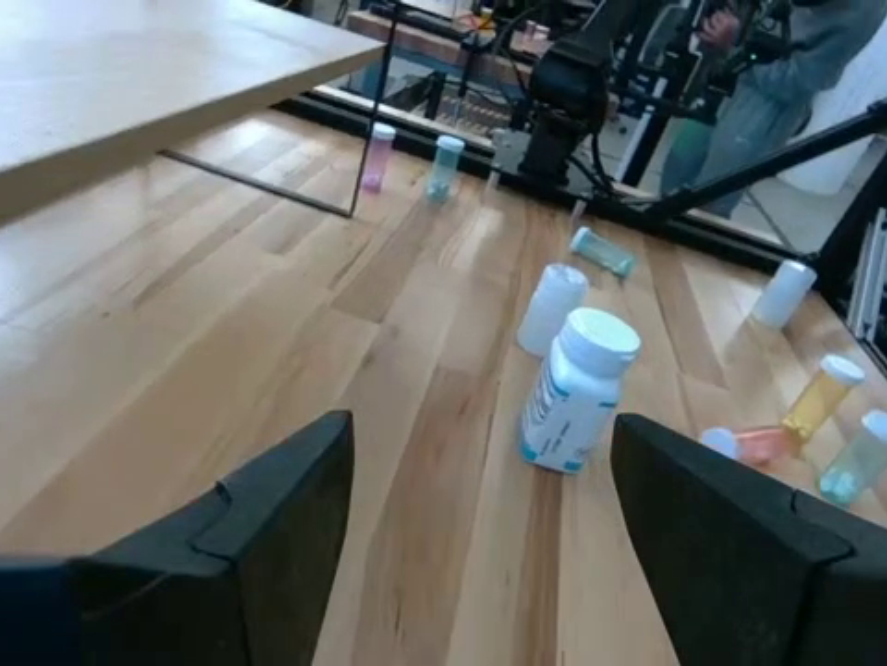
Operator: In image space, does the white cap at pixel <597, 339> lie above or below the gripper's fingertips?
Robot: Above
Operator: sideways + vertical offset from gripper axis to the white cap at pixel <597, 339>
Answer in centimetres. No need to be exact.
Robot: Right: 7 centimetres and down: 5 centimetres
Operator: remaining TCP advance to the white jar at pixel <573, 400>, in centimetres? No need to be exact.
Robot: 18 centimetres
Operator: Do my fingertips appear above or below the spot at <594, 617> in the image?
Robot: Above
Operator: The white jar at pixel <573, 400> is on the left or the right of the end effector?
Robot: Right
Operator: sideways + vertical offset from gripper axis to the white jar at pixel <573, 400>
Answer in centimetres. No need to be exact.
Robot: Right: 6 centimetres and down: 8 centimetres
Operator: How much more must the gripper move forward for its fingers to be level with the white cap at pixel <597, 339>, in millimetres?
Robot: 185 millimetres
